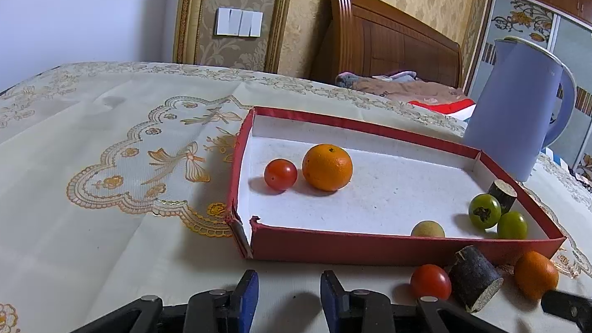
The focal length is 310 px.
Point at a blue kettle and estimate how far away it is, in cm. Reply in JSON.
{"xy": [513, 123], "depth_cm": 39.4}
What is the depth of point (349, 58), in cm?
118.7
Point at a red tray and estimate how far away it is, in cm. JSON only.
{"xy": [375, 249], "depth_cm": 18.4}
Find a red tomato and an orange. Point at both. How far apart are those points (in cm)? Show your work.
Red tomato: pixel (280, 176), depth: about 24.2 cm
Orange: pixel (535, 269), depth: about 18.3 cm
Offset across the image: about 21.3 cm
Depth offset = 24.2 - 18.3 = 5.9 cm
Distance = sqrt(offset across the image^2 + depth offset^2) = sqrt(21.3^2 + 5.9^2) = 22.1 cm
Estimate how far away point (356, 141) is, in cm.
34.7
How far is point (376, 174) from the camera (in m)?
0.312
